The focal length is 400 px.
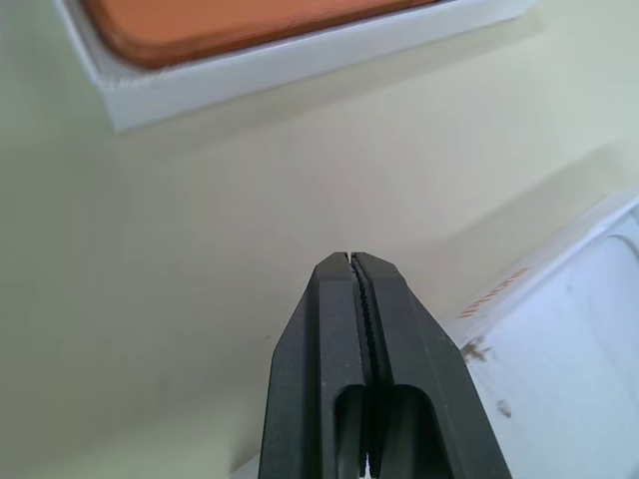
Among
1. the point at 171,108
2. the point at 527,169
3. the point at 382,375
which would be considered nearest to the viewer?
the point at 382,375

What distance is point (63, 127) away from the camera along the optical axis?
10.6cm

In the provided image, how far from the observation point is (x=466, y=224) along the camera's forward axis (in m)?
0.142

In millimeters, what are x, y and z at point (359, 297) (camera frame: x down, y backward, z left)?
(11, -75, -9)

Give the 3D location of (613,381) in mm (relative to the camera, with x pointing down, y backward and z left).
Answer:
(47, -129, -99)

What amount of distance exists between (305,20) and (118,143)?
2.54 inches

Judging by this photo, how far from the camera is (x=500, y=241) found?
5.64 inches

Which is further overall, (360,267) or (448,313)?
(448,313)

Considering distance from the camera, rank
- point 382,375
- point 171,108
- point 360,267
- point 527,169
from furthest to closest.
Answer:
point 527,169, point 171,108, point 360,267, point 382,375

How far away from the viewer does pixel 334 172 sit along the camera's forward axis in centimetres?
13.0

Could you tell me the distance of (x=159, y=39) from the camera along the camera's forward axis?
3.86 inches

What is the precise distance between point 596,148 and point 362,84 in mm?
119

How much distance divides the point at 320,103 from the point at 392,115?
2.9 cm

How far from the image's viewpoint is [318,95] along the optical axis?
0.135 m

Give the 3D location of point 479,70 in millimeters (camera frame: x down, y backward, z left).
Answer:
(-72, -167, -70)

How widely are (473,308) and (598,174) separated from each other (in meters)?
0.104

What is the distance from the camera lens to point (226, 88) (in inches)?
4.63

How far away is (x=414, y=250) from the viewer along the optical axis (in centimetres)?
13.2

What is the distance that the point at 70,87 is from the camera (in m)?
0.108

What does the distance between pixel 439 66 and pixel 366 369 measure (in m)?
0.140

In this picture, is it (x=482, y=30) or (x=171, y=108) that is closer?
(x=171, y=108)

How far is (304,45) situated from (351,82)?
0.029 metres

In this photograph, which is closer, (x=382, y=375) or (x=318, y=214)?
(x=382, y=375)
